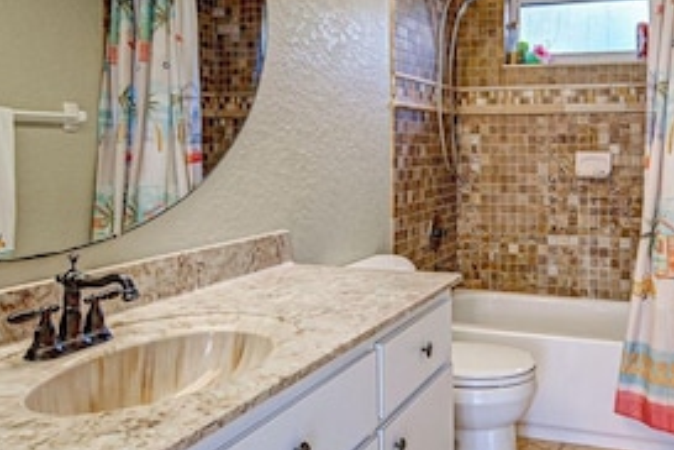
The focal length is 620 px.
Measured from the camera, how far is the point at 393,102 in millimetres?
2591

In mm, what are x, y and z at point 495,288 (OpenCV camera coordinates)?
(901, 338, 3390)

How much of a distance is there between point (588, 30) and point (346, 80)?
1601mm

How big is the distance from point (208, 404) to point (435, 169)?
2330mm

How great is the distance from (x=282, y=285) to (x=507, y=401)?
3.05 feet

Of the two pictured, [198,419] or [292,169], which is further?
[292,169]

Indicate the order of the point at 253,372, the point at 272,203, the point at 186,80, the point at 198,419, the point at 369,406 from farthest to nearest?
1. the point at 272,203
2. the point at 186,80
3. the point at 369,406
4. the point at 253,372
5. the point at 198,419

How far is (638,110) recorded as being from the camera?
2901mm

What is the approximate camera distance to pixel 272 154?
1.93 metres

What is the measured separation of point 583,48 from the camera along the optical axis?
3.07 m

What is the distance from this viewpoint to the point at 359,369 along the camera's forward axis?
1.29 m

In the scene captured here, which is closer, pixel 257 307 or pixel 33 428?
pixel 33 428

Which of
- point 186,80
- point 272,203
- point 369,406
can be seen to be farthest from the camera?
point 272,203

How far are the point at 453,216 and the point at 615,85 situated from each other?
1.12m

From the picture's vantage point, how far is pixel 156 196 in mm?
1558

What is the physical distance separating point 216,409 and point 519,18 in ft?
9.49

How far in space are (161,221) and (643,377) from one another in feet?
6.14

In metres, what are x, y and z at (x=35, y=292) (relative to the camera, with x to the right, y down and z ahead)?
(-0.55, 0.12, 1.33)

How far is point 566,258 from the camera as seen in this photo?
10.4 feet

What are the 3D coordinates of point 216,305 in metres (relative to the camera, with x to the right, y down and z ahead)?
(-0.25, 0.17, 1.53)

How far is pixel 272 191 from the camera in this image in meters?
1.94

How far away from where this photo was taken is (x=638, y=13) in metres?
2.91

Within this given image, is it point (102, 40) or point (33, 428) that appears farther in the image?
point (102, 40)
